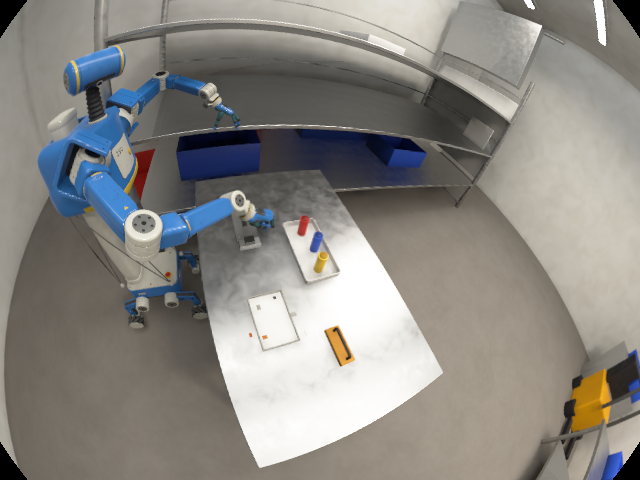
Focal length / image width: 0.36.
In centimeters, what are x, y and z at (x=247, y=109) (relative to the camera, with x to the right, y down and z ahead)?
(-45.8, -82.5, 123.0)

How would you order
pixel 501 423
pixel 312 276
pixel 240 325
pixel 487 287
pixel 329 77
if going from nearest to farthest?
pixel 240 325, pixel 312 276, pixel 501 423, pixel 487 287, pixel 329 77

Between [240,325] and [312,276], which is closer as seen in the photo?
[240,325]

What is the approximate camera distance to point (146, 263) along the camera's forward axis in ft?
3.672

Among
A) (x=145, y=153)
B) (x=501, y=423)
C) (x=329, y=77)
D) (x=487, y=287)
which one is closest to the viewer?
(x=501, y=423)

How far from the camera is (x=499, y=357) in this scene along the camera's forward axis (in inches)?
61.24

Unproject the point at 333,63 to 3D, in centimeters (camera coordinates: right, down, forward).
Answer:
(17.8, -232.7, 237.6)

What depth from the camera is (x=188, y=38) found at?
1.459m

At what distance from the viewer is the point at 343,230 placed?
100.8cm

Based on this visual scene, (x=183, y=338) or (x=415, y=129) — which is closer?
(x=183, y=338)

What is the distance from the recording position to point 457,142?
2.009 meters

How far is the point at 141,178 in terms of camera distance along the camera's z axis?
1996 mm

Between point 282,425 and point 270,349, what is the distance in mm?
234

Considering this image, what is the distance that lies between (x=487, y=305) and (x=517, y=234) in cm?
250.2

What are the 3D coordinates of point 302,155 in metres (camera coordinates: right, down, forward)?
(-0.160, -0.774, 1.987)

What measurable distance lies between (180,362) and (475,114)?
4.228 meters

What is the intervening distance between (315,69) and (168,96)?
1913 millimetres

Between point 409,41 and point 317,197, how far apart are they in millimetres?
3293

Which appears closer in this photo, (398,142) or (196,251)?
(196,251)

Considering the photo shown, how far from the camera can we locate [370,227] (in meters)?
2.278

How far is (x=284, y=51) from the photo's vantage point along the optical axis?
2046mm

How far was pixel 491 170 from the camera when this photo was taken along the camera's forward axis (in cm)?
362.2

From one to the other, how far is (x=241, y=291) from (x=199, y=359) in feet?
2.880
